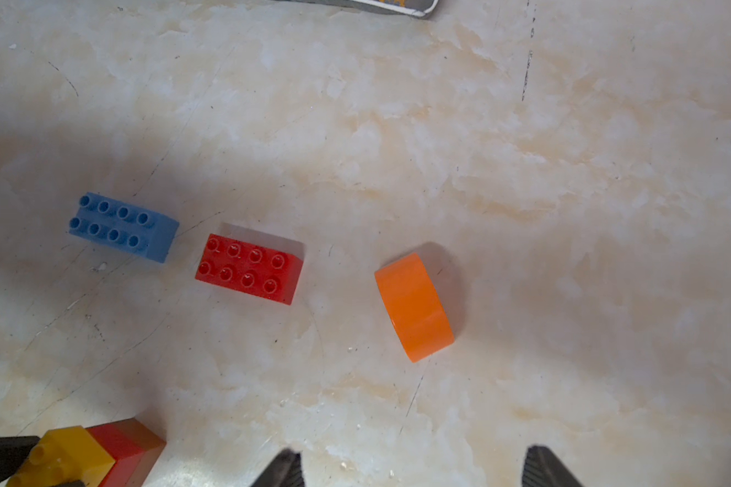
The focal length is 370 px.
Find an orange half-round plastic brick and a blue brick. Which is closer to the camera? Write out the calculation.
Orange half-round plastic brick: at (410, 301), depth ~ 22.9 cm
Blue brick: at (135, 230), depth ~ 26.8 cm
Depths: 22.9 < 26.8
Answer: orange half-round plastic brick
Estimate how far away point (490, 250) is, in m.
0.269
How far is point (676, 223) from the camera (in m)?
0.266
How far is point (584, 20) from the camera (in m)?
0.302
